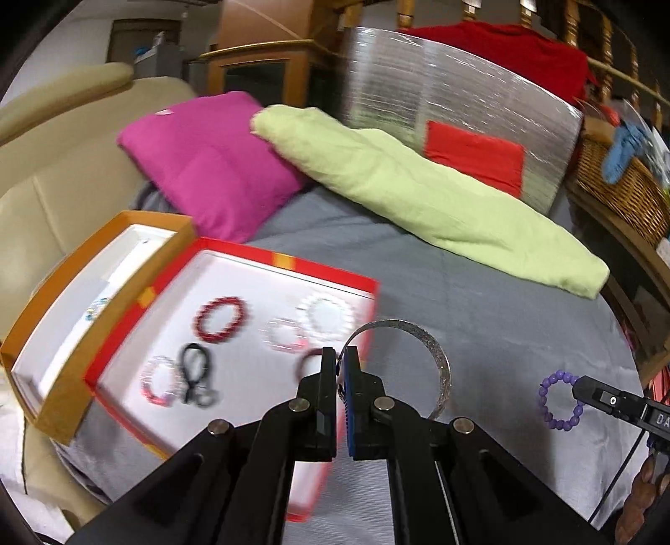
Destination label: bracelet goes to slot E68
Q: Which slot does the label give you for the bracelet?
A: Slot E68
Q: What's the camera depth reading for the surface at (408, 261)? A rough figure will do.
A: 41cm.
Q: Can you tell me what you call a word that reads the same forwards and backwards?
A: A palindrome
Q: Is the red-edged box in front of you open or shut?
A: The red-edged box is open, with the bracelets inside it showing.
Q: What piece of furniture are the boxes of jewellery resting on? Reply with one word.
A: Bed
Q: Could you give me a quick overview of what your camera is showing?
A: A bed with a grey cover holds a shallow red-edged box of bracelets, with a yellow-edged box beside it, and there are bright pillows towards the headboard. My dark gripper is in front, holding or lining up with a silvery bangle, while another gripper at the right has a purple beaded bracelet at its tip. A wicker basket and wooden furniture are in the background.
